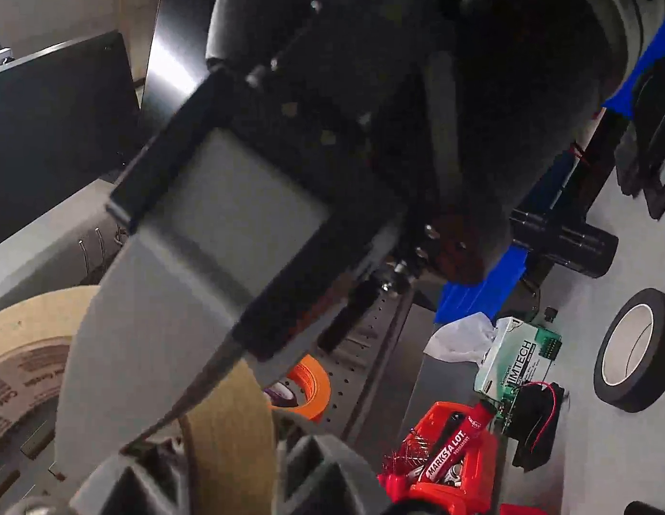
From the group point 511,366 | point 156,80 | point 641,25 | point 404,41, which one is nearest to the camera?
point 404,41

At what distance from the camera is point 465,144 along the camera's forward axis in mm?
109

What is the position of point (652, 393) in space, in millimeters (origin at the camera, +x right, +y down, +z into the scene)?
(274, 110, 391)

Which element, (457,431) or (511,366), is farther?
(511,366)

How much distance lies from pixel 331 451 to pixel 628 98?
644mm

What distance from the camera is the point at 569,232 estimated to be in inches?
25.08

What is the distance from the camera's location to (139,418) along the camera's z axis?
0.260 ft

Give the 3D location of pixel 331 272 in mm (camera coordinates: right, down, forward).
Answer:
(0, 2, 68)

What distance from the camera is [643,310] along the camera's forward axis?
0.44 metres

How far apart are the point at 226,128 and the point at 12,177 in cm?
84.9

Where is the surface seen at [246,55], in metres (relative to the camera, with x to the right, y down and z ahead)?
(-0.024, -0.061, 0.138)

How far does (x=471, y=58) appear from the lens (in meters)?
0.11

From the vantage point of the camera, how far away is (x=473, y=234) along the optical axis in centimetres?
11.3

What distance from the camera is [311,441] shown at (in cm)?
10.1

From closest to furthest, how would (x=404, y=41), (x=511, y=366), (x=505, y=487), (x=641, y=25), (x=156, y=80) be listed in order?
(x=404, y=41), (x=641, y=25), (x=505, y=487), (x=511, y=366), (x=156, y=80)

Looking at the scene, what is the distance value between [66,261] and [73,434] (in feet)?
3.18

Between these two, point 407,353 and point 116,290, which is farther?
point 407,353

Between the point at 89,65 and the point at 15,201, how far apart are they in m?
0.29

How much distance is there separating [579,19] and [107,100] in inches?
37.78

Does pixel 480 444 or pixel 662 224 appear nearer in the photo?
pixel 480 444

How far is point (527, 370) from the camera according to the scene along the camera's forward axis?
2.211 ft

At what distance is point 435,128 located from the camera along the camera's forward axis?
8.4 centimetres

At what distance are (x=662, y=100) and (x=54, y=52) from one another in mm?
860
